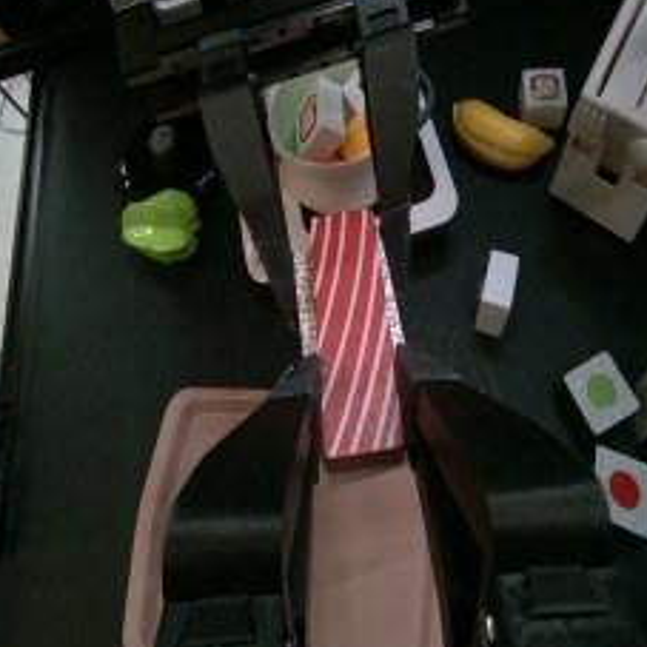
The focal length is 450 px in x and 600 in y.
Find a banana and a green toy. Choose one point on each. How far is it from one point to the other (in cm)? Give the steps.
Banana: at (503, 138), depth ~ 42.7 cm
Green toy: at (161, 223), depth ~ 42.8 cm
Difference in the image plane ~ 33.4 cm
Depth difference = 42.8 - 42.7 = 0.1 cm
Total distance = sqrt(difference in the image plane**2 + depth difference**2) = sqrt(33.4**2 + 0.1**2) = 33.4 cm
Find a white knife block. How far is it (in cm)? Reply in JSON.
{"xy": [637, 75], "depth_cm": 30.2}
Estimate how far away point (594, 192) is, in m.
0.39
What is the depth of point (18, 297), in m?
0.46
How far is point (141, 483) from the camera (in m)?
0.37
